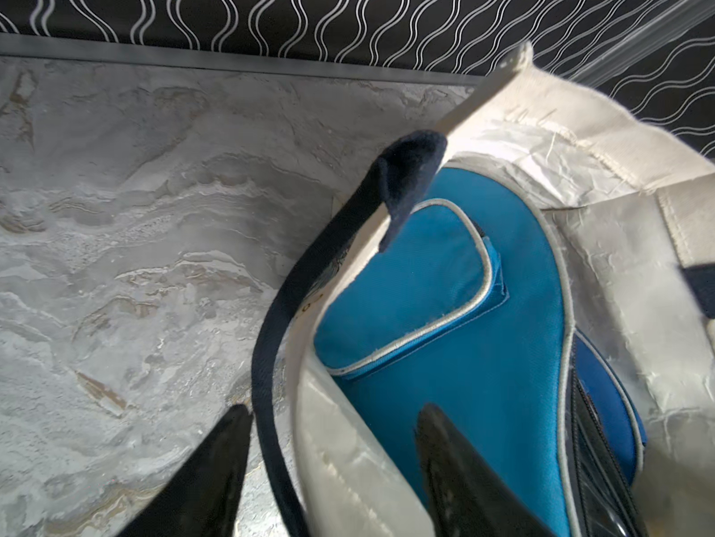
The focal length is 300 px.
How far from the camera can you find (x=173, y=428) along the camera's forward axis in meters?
0.26

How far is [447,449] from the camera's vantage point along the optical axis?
0.251 feet

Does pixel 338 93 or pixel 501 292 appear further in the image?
pixel 338 93

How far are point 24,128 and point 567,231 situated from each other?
0.47 metres

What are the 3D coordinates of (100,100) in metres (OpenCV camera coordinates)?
(-0.248, -0.151, 0.266)

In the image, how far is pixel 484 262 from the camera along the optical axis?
18.3cm

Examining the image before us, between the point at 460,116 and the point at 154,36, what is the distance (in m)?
0.35

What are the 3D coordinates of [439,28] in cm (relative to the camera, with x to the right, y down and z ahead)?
(11.6, -31.8, 42.1)

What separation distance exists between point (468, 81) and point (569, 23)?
0.17m

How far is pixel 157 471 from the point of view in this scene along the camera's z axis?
24.7cm

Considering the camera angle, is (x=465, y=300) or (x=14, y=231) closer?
(x=465, y=300)

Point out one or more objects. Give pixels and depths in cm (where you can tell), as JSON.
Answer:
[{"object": "teal cover", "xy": [447, 301], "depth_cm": 18.1}, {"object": "navy strap", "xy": [267, 326]}]

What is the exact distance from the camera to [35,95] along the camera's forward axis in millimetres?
245

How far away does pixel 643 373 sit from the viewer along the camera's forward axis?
249 millimetres

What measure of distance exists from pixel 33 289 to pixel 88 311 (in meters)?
0.04

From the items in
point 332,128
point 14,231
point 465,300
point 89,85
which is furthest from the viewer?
point 332,128

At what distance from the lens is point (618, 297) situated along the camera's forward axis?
246 millimetres

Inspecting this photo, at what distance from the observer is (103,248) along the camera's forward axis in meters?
0.25
